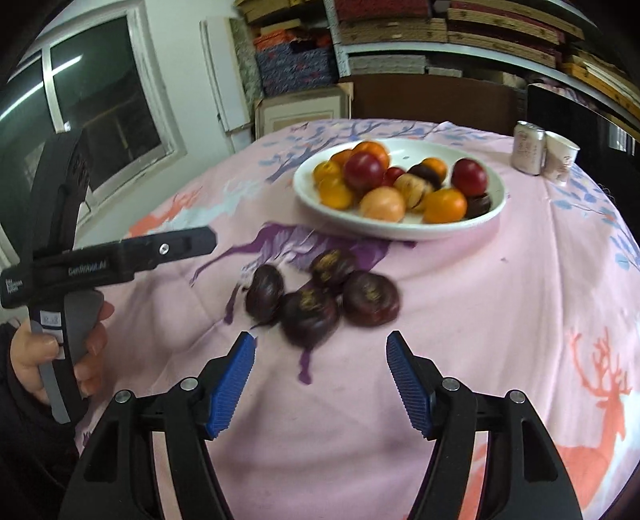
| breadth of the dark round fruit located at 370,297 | 3.9 centimeters. |
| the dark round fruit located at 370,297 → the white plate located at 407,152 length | 29.4 centimeters. |
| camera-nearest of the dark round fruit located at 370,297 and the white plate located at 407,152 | The dark round fruit. |
